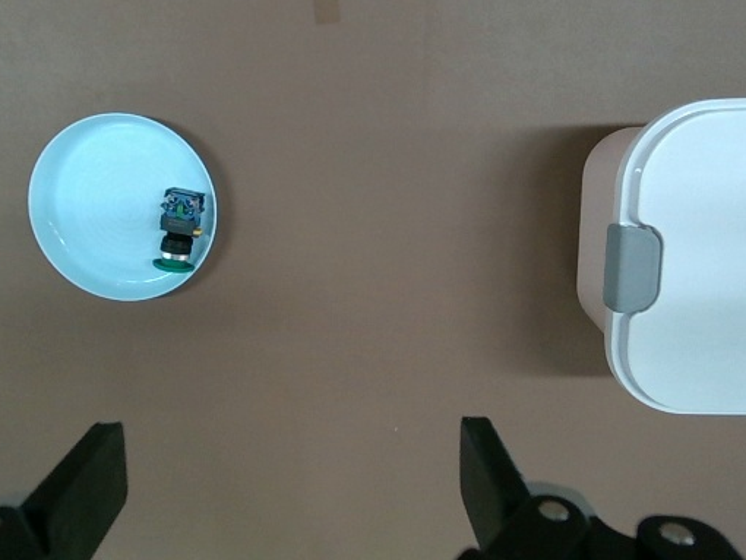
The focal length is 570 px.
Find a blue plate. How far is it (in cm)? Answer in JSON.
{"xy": [101, 176], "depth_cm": 56.1}
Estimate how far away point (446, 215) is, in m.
0.558
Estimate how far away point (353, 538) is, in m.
0.625
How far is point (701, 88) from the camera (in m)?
0.529
